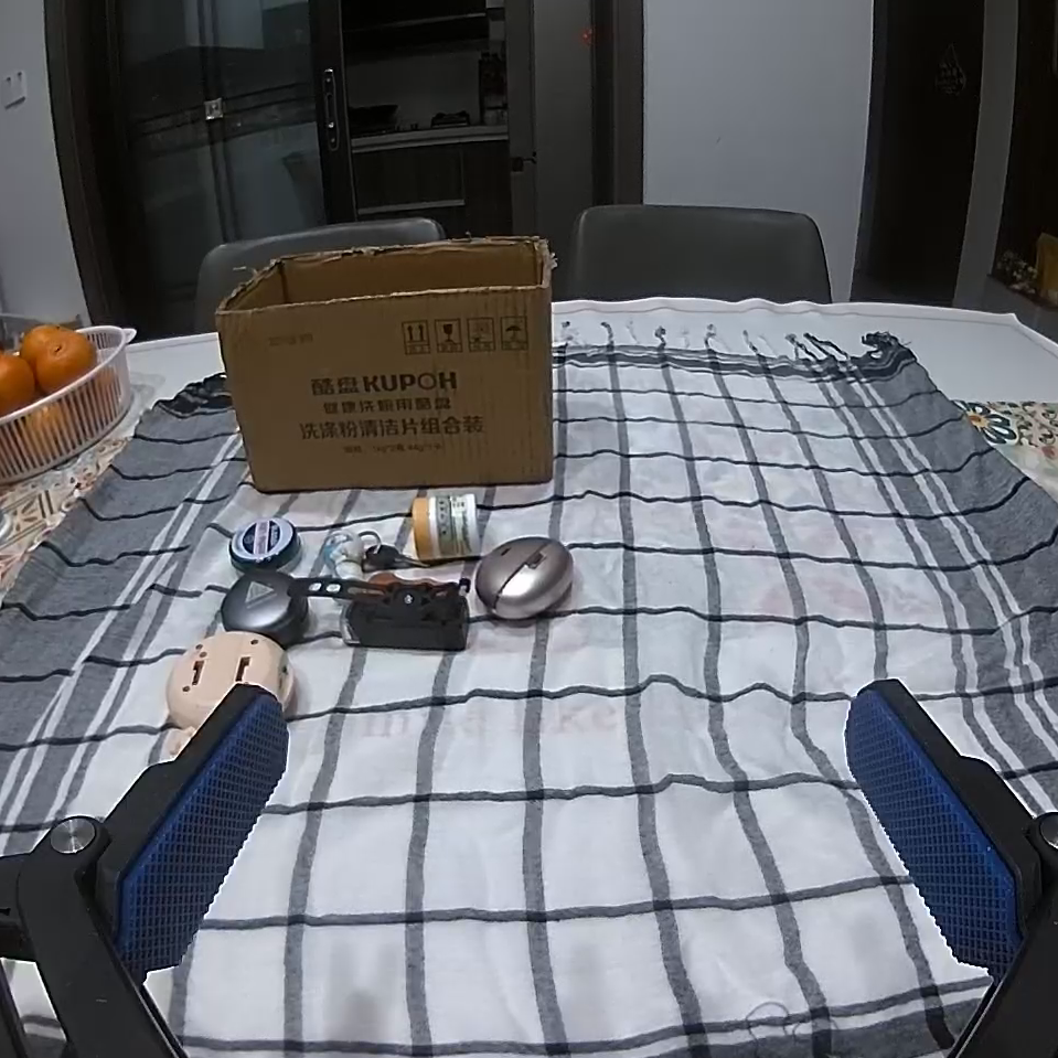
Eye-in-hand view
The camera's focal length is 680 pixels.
Prompt: Give your best guess for how wide the mouse at [520, 577] is. Answer in a sentence.
Response: The span of the mouse at [520, 577] from edge to edge is 5.7cm.

Prompt: Looking at this photo, what's the depth of the cardboard box at [373, 367]? Answer in a sentence.
Response: The picture puts the cardboard box at [373, 367] at a depth of 43.3cm.

Prompt: From the camera, how far is the mouse at [520, 577]? Answer in a sentence.
Response: Measured from the camera, the mouse at [520, 577] is 37.2cm away.

